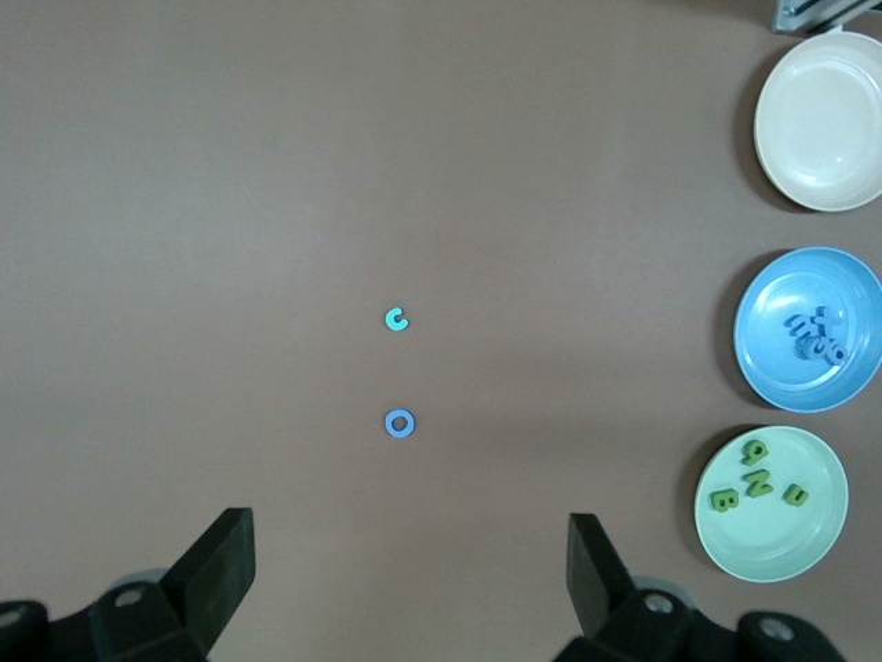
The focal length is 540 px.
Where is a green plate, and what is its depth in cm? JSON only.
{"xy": [766, 538], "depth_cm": 66.9}
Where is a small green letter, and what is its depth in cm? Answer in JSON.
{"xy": [724, 499], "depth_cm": 65.2}
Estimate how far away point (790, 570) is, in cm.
66.1
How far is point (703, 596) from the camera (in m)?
0.68
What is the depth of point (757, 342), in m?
0.64
